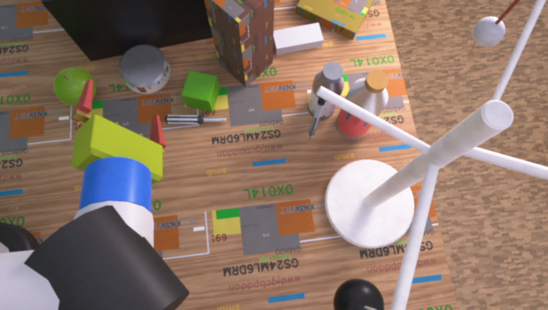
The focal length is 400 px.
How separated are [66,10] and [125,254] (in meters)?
0.44

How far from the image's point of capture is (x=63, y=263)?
34.5 cm

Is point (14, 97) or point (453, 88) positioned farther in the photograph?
point (453, 88)

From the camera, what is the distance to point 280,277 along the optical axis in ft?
2.12

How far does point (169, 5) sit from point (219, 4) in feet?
0.46

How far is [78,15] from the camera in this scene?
0.63m

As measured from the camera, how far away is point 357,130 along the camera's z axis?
2.178 ft

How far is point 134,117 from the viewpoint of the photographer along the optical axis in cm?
71.8

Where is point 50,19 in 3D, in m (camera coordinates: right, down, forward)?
(-0.429, -0.259, 0.772)

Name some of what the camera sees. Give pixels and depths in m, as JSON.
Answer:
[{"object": "pencil", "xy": [316, 117], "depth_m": 0.436}, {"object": "bottle", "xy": [366, 99], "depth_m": 0.578}, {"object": "can", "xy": [144, 69], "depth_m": 0.707}, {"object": "block", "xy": [297, 39], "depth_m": 0.743}]

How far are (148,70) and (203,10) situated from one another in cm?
14.1

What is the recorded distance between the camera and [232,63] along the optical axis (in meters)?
0.69

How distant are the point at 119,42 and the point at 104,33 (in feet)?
0.12

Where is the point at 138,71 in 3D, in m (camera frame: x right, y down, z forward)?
(-0.237, -0.146, 0.705)

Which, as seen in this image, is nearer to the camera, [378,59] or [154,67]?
[154,67]

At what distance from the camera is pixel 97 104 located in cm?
72.4

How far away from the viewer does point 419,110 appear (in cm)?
161.9
